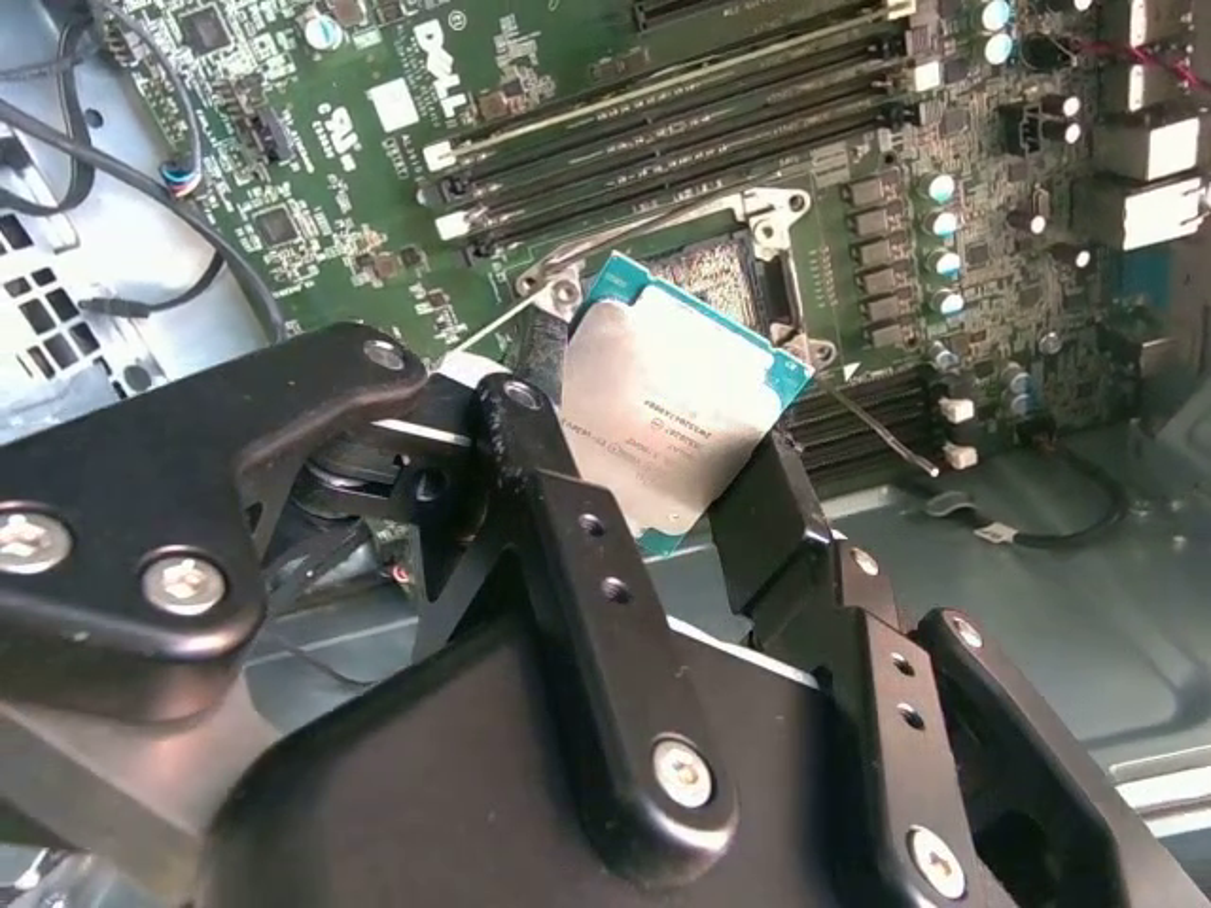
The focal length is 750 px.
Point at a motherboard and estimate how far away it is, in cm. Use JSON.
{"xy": [859, 174], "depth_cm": 24.9}
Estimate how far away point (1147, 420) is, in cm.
27.6
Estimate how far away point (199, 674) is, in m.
0.058
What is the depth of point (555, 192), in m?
0.247
